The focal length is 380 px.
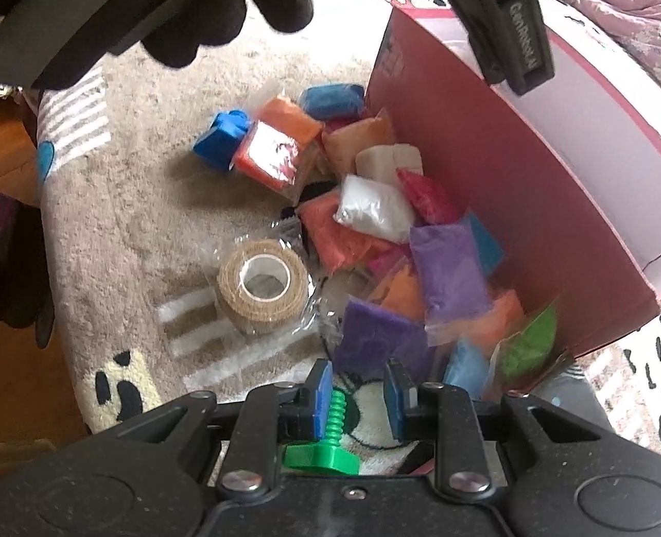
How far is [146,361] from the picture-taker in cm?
21.2

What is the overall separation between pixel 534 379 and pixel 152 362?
9.52 inches

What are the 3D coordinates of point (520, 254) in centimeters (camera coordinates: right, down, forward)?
(12.5, -1.0, 23.1)

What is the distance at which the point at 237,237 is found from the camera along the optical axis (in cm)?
25.3

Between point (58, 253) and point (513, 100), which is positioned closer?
point (58, 253)

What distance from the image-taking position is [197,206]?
260 millimetres

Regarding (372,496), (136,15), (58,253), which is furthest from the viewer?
(58,253)

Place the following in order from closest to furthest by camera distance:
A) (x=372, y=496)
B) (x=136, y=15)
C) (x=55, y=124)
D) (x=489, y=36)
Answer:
(x=372, y=496), (x=136, y=15), (x=489, y=36), (x=55, y=124)

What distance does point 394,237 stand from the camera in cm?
23.1

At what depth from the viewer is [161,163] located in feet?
0.887

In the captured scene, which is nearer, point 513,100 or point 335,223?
point 335,223

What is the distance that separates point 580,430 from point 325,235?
19.3cm

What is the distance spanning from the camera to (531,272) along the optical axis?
228 mm

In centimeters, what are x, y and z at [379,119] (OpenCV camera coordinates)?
(3.6, -11.6, 28.0)

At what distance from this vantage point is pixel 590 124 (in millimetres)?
313

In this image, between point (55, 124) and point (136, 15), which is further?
point (55, 124)

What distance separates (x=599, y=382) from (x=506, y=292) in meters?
0.127

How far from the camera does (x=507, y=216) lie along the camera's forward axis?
230 mm

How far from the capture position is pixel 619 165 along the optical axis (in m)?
0.302

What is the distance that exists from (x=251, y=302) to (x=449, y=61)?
0.655ft

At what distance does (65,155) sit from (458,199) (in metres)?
0.327

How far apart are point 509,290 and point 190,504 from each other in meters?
0.243

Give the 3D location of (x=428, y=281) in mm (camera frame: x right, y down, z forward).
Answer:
(55, 7, 211)
